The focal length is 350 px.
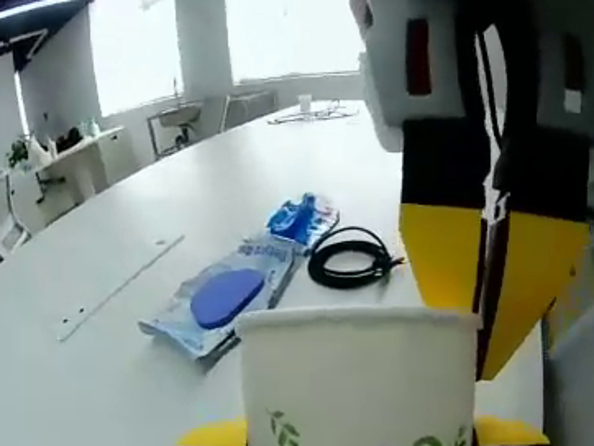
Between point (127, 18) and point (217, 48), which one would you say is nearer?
point (217, 48)

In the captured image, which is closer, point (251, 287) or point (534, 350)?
point (534, 350)

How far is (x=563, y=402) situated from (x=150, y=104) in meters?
4.04

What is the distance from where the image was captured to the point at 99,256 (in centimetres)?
60.3

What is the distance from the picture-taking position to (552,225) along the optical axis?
66 mm

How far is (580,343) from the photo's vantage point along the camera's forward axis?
221mm

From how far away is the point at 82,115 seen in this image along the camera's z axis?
4239 millimetres

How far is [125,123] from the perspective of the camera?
379.0 cm

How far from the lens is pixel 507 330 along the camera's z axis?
72mm

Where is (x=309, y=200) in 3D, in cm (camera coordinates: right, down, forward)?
(2.0, -3.7, 57.7)

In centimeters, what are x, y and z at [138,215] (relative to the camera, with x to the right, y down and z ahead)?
(-37.2, -2.6, 75.0)

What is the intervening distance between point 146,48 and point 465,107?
4.09 metres

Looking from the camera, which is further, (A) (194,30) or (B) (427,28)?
(A) (194,30)

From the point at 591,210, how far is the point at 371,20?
178.4 centimetres

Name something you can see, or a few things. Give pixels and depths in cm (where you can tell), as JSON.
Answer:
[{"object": "blue-and-clear packet", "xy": [222, 300]}, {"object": "smaller blue packet", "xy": [301, 218], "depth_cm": 54.2}, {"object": "coiled black cable", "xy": [351, 256]}]

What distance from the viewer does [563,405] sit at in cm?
20.3

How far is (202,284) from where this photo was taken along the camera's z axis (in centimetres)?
44.1

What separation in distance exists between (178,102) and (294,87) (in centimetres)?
134.9
